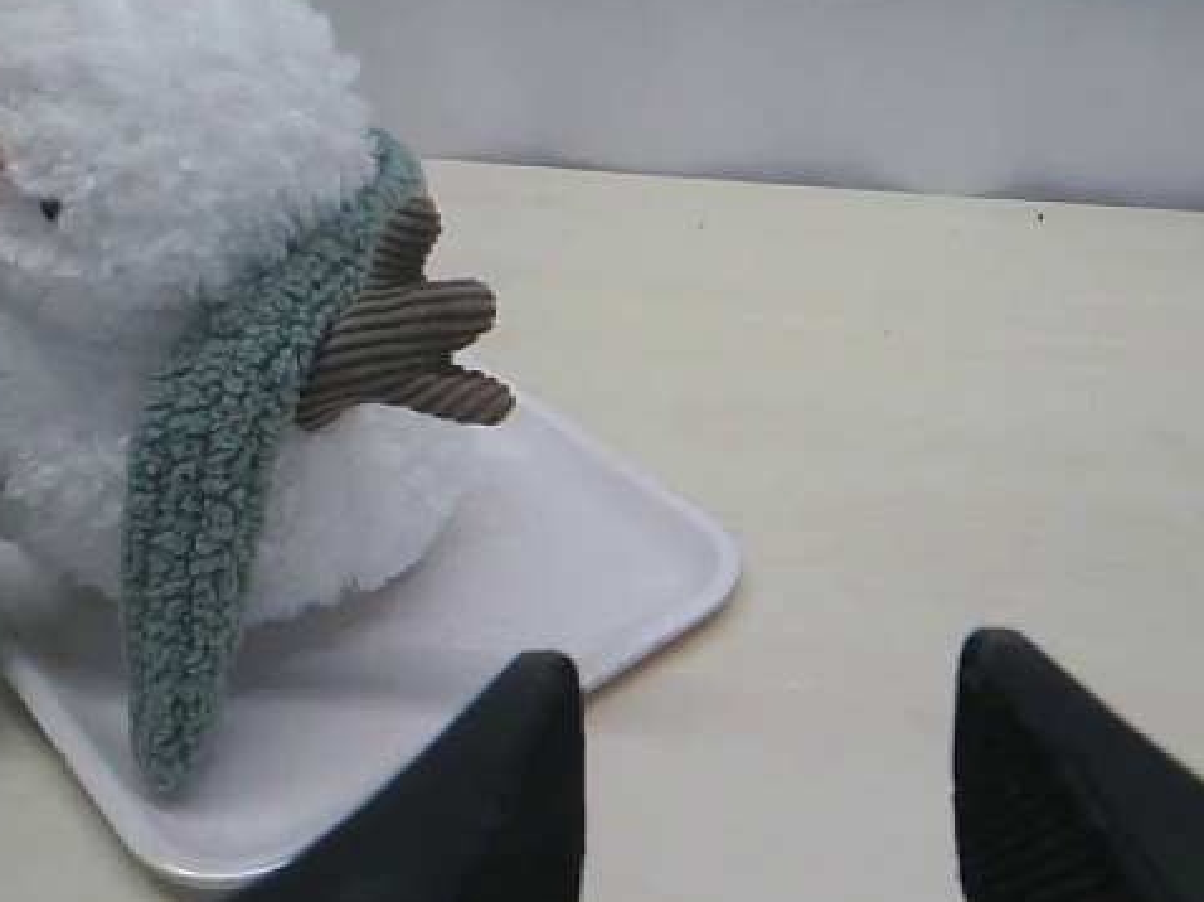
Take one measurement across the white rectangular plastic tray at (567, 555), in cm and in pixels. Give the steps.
Physical span ≈ 20.7 cm
Opposite edges: (39, 721), (739, 559)
Span in the image = √((739 − 39)² + (721 − 559)²) = 719 px
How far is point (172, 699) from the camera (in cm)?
30.8
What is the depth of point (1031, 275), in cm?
62.6
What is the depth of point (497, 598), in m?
0.399
